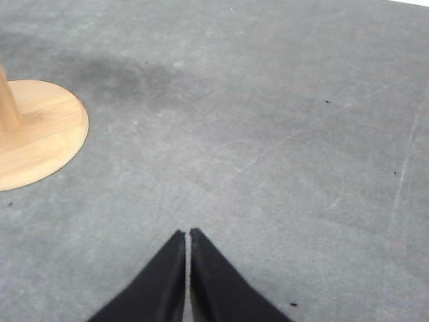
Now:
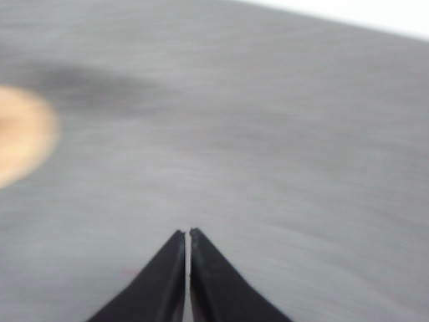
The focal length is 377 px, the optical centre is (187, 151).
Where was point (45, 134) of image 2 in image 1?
[77, 127]
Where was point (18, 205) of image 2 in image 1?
[55, 197]
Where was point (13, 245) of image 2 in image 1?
[52, 235]
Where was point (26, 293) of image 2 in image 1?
[66, 282]
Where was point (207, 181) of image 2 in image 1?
[237, 170]
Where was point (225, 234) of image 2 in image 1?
[256, 223]
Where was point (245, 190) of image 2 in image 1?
[275, 178]
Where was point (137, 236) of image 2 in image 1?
[169, 225]
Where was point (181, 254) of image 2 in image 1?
on the gripper
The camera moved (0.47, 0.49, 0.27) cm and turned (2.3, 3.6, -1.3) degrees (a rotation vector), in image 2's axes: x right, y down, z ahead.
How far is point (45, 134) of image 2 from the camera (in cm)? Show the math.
In image 1: (77, 127)
Lens distortion: small
Corrected for the turn = (77, 127) rotated by (-2.3, -3.6, 1.3) degrees = (51, 139)
Parallax in x = 51 - 45 = 6 px, too small to triangulate
Depth ≈ 38.3 cm
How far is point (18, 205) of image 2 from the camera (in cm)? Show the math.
In image 1: (55, 197)
Lens distortion: small
Corrected for the turn = (55, 197) rotated by (-2.3, -3.6, 1.3) degrees = (26, 210)
Parallax in x = 26 - 18 = 8 px, too small to triangulate
Depth ≈ 33.1 cm
